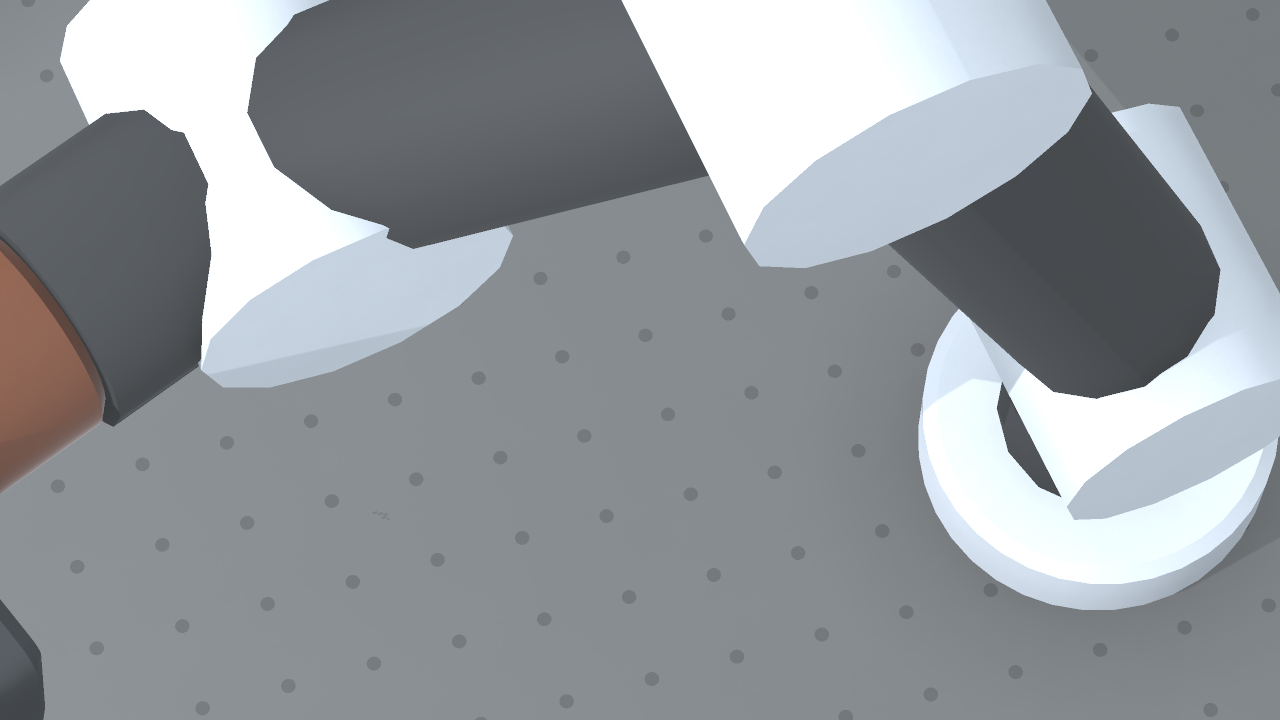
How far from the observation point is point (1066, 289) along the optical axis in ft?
3.73

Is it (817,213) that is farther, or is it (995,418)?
(995,418)

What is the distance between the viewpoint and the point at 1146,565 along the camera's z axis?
1354 millimetres

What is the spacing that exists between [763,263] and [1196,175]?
32.2cm

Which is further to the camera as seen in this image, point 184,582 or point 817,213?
point 184,582

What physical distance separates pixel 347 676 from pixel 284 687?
1.8 cm

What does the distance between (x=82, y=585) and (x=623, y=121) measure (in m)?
0.44

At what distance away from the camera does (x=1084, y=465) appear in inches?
49.52

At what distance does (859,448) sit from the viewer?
1.40 metres

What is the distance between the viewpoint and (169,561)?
1393mm

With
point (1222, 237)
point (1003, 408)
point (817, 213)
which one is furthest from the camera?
point (1003, 408)

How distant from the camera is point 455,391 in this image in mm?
1409

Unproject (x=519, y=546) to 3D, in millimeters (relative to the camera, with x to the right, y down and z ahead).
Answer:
(-35, 54, 1393)

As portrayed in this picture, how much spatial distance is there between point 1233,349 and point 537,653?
0.24 metres

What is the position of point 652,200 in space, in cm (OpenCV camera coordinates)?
(0.4, -4.7, 142.7)

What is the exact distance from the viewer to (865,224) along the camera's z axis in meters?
0.99

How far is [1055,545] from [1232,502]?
2.04 inches

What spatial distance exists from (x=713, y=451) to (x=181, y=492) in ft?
0.51

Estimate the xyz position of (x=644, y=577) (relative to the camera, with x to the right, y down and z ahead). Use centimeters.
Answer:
(0.1, 6.3, 139.0)

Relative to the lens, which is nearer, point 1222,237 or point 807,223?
point 807,223

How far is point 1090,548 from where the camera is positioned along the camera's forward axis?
1355 millimetres

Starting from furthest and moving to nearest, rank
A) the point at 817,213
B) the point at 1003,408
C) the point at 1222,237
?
the point at 1003,408 → the point at 1222,237 → the point at 817,213

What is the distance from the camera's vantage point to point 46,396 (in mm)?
1068
